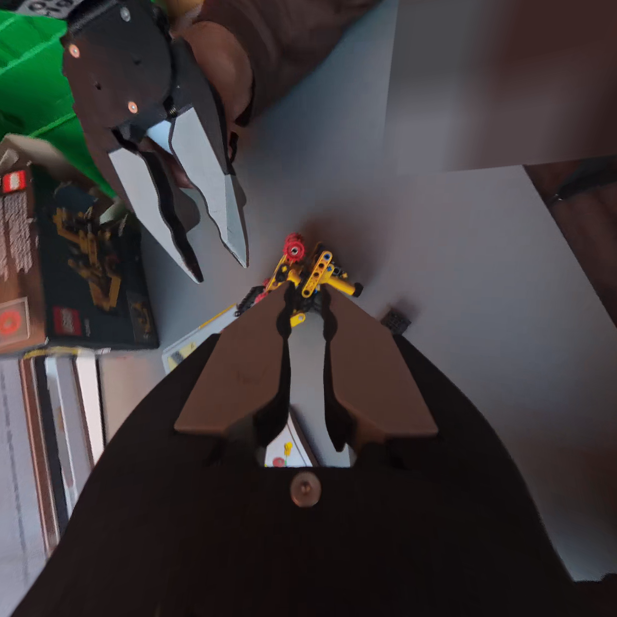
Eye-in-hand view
**Does the spot at pixel (217, 253) fall at a range of less than 15 cm from the camera? Yes or no?**
no

**In terms of depth, which comes first from the camera: the spot at pixel (561, 416) or the spot at pixel (371, 145)?**
the spot at pixel (561, 416)

**depth from camera for the spot at pixel (394, 199)
Measure in centimetres.**
about 25.1 cm

**Give me the range from the camera to the spot at pixel (483, 199). Measure in centimetres.**
about 23.2 cm

**depth from camera for the spot at pixel (585, 236)
Measure in centimetres.**
about 20.4 cm

**I'd like the distance from the camera to the spot at pixel (236, 5). Measure in centimetres.**
about 20.2 cm

